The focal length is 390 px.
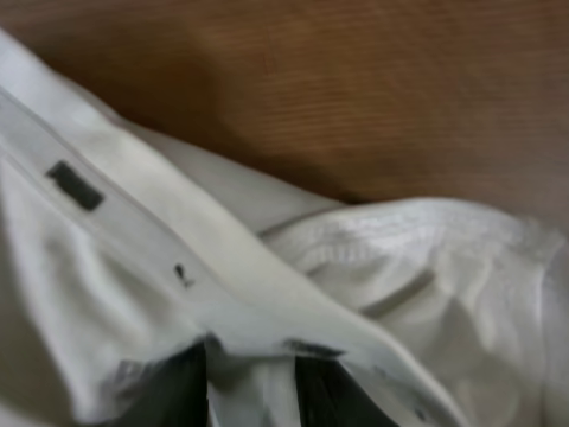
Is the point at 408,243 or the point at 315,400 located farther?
the point at 408,243

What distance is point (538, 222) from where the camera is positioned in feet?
0.353

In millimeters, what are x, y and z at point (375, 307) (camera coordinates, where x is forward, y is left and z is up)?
(106, -24, -26)

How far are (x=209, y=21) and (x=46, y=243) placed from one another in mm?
80

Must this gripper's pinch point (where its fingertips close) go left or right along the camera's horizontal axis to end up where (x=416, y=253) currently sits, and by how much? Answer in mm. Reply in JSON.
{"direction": "right", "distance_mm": 42}

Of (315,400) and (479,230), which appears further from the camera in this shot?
(479,230)

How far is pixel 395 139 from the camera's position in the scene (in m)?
0.108

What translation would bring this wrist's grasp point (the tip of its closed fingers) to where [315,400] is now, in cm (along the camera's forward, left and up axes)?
(-2.6, -1.2, 0.1)

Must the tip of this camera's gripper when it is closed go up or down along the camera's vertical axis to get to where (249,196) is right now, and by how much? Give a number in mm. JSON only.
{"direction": "up", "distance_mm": 39}

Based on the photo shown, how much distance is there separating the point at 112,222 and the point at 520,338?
0.117m

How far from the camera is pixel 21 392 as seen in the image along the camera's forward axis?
113mm

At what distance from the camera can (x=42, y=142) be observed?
10.6 centimetres

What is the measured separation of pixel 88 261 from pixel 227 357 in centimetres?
4.9

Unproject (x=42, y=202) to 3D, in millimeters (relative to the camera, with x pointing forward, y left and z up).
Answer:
(107, 71, 3)

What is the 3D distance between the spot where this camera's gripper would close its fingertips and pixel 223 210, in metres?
0.038

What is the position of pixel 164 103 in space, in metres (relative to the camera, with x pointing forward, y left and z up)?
(0.110, 0.035, 0.032)

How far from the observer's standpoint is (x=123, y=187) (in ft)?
0.343

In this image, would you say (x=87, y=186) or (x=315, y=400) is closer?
(x=315, y=400)

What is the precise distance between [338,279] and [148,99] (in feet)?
0.246

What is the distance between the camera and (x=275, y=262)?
0.339 ft

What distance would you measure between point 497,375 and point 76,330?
120 mm

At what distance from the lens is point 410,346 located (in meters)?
0.105

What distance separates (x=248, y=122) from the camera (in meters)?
0.109

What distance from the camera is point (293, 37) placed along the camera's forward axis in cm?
10.8

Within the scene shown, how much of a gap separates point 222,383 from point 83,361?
1.74 inches
